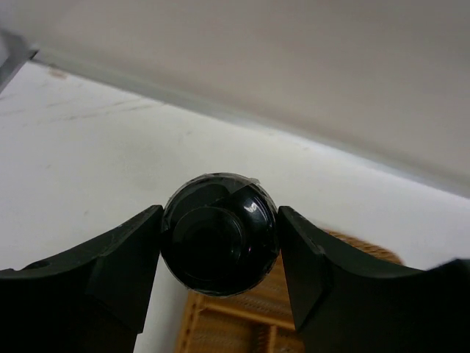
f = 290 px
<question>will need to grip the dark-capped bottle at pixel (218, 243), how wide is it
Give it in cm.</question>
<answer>The span of the dark-capped bottle at pixel (218, 243) from edge to edge is 5.5 centimeters.</answer>
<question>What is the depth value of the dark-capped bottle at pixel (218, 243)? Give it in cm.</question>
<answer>Looking through the camera, the dark-capped bottle at pixel (218, 243) is about 12.7 centimeters away.</answer>
